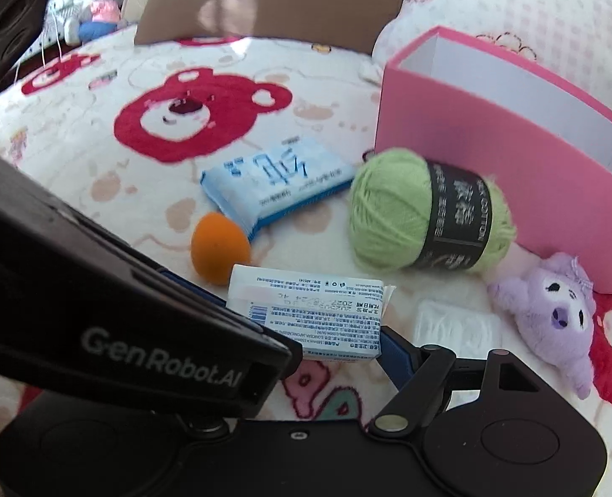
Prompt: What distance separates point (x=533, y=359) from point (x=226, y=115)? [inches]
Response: Approx. 15.6 inches

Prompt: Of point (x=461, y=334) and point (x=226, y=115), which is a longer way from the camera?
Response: Point (x=226, y=115)

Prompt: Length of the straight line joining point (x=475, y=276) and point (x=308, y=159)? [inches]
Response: Approx. 6.8 inches

